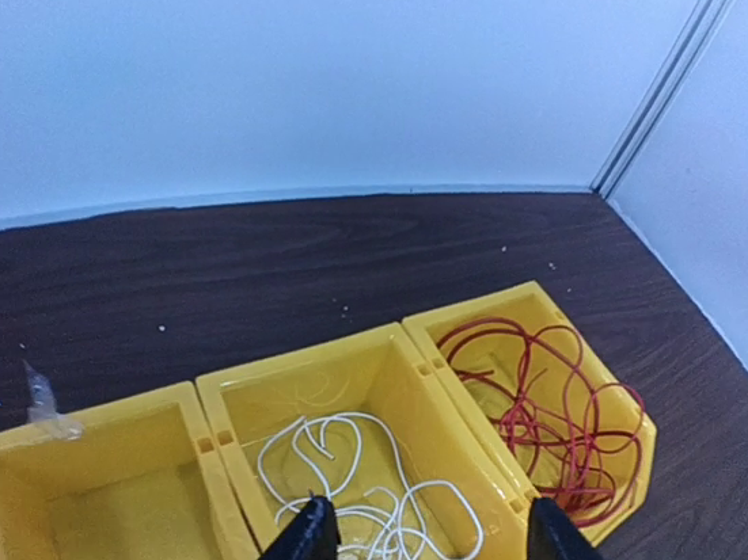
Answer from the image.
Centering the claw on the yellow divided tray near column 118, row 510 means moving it 17.6 centimeters to the left and 11.1 centimeters down.
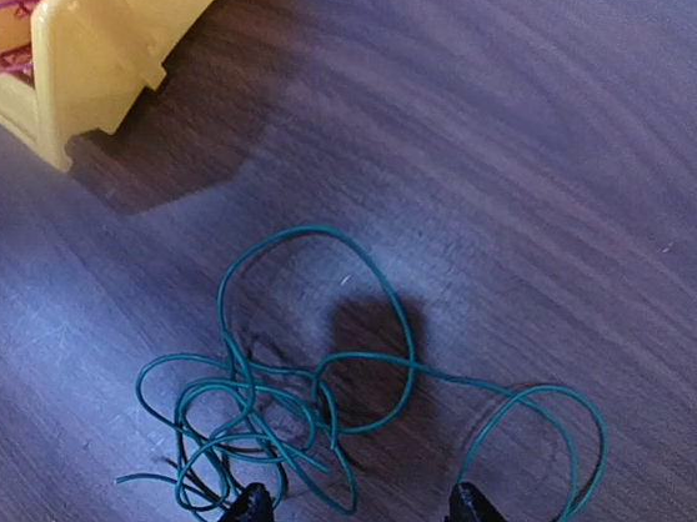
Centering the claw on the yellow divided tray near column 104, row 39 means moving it 9.4 centimeters to the left and 12.0 centimeters up.
